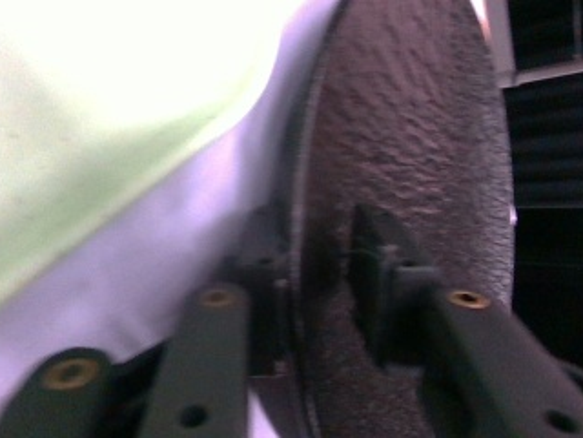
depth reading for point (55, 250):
7 centimetres
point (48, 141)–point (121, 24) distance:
3 centimetres
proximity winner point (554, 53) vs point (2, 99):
Point (2, 99)
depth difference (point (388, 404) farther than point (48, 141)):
6 centimetres
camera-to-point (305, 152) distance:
9 centimetres
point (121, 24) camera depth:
7 centimetres
